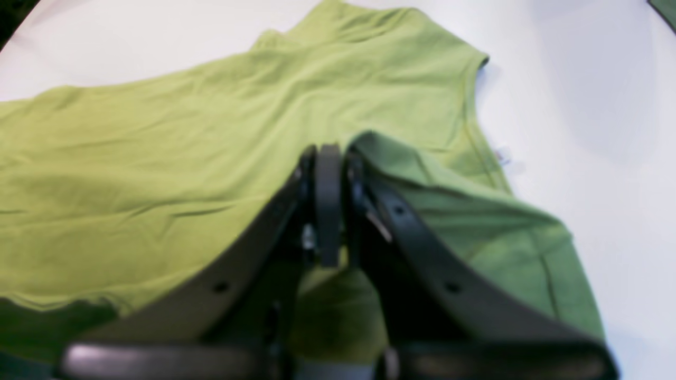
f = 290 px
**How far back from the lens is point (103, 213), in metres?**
approximately 0.253 metres

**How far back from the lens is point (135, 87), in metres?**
approximately 0.341 metres

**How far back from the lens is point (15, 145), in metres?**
approximately 0.322 metres

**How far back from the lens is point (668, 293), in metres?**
approximately 0.163 metres

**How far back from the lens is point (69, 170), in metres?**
approximately 0.287 metres

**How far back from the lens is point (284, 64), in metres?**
approximately 0.319 metres

